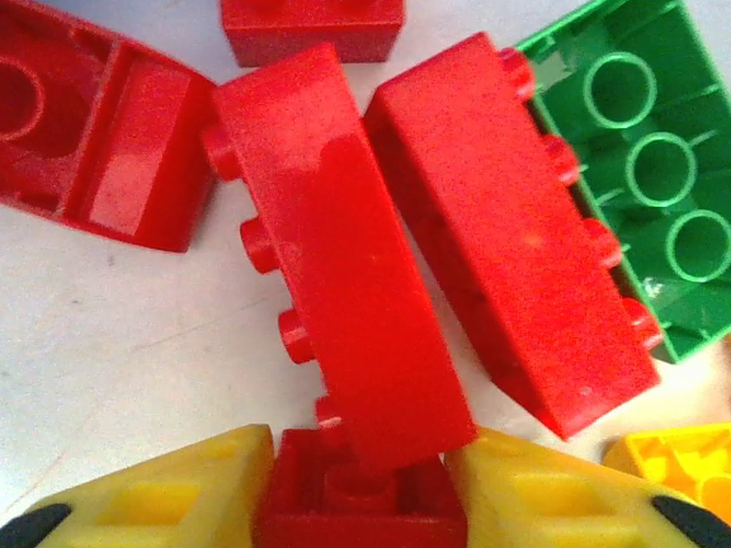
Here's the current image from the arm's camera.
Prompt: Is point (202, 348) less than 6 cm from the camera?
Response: Nope.

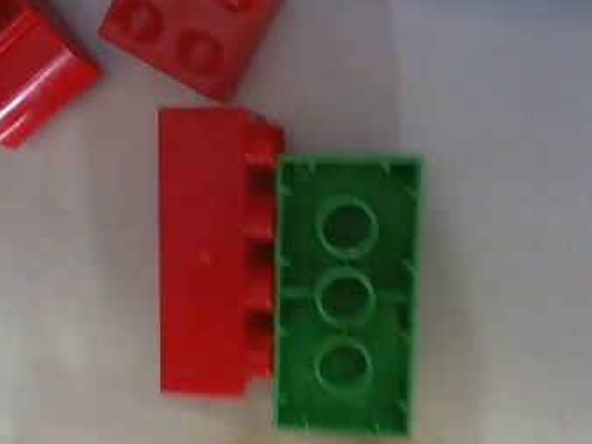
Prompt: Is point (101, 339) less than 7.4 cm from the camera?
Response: Nope.

